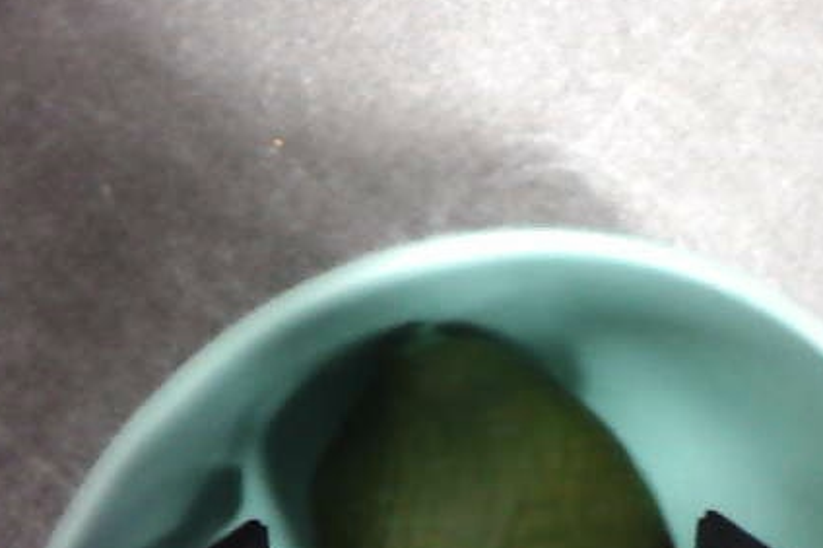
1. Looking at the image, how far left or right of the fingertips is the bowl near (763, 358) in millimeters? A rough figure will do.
37 millimetres to the right
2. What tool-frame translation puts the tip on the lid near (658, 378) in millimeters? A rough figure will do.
I don't see any lid in this image.
